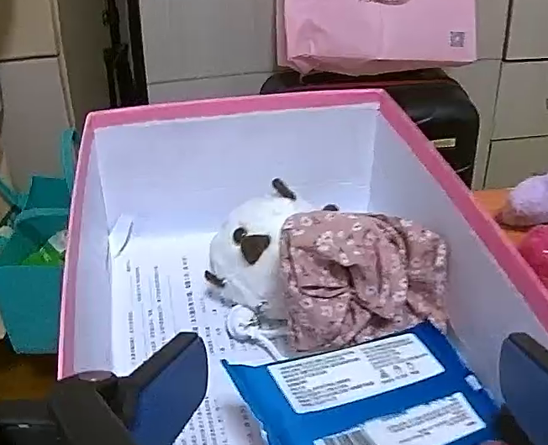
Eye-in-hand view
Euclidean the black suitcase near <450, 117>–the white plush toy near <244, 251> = 71 cm
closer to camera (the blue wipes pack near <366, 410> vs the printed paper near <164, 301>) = The blue wipes pack
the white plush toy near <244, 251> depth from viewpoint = 37 cm
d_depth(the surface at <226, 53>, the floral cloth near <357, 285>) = 77 cm
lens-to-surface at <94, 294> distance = 34 cm
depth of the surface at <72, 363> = 24 cm
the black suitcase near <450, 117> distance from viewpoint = 98 cm
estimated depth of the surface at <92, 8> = 124 cm
